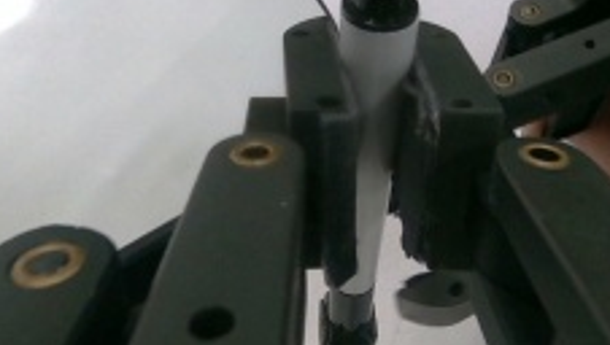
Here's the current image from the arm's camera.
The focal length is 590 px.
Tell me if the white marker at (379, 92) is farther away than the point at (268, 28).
No.
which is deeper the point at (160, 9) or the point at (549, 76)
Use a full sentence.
Of the point at (160, 9) and the point at (549, 76), the more distant from the viewpoint is the point at (160, 9).
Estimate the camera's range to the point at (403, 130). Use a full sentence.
In camera coordinates, the point at (403, 130) has a depth of 4 inches.
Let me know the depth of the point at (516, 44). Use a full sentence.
The depth at the point at (516, 44) is 7 inches.
